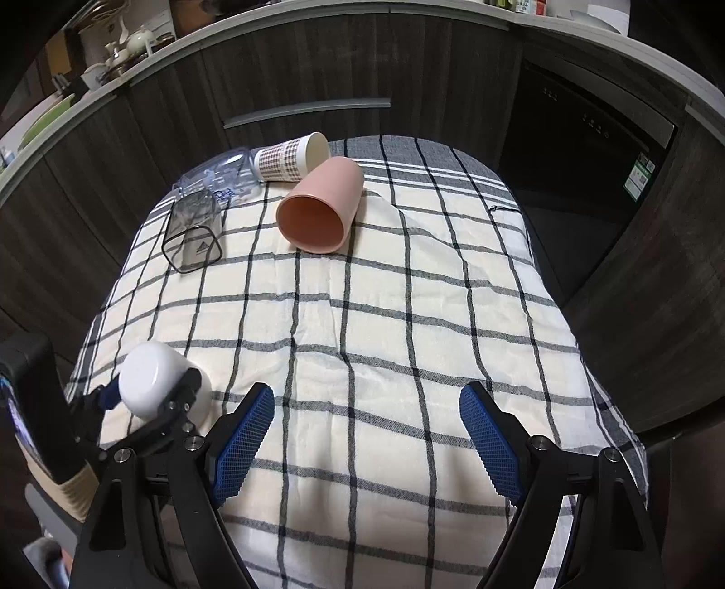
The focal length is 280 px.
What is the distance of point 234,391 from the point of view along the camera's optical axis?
0.209 meters

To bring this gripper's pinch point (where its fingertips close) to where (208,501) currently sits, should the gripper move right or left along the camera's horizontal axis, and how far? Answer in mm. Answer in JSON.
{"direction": "left", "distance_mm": 41}

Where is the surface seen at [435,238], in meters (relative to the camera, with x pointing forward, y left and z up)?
(0.283, -0.072, 0.075)

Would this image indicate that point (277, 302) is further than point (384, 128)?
No

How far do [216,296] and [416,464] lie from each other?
24.7 cm

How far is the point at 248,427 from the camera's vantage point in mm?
86

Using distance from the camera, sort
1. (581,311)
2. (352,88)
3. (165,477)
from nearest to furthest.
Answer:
(165,477) → (581,311) → (352,88)

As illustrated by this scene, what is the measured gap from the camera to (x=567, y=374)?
0.201m

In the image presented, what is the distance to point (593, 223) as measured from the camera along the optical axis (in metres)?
0.412

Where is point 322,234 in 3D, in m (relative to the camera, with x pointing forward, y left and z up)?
(0.284, 0.047, 0.080)

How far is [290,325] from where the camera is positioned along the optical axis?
0.241m

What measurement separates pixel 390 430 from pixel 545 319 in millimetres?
179

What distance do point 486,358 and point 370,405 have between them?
10.3cm

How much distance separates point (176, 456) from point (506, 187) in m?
0.447

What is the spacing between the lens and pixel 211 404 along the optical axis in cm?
20.3

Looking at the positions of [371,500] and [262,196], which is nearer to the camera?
[371,500]

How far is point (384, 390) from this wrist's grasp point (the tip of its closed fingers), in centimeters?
8.4

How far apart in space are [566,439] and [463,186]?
326mm

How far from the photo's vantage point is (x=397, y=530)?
150 millimetres

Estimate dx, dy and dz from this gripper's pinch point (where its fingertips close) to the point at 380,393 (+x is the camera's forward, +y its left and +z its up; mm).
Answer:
(78, -10, -27)

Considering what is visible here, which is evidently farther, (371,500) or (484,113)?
(484,113)

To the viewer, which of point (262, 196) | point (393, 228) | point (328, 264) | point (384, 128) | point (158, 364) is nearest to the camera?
point (158, 364)

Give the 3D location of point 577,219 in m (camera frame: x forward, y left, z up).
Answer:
(0.470, -0.471, 0.205)

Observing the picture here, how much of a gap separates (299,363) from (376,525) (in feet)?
0.463

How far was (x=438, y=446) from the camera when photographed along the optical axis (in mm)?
183

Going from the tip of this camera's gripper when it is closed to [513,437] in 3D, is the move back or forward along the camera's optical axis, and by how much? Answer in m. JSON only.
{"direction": "back", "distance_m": 0.055}

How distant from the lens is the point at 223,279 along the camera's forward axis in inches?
10.85
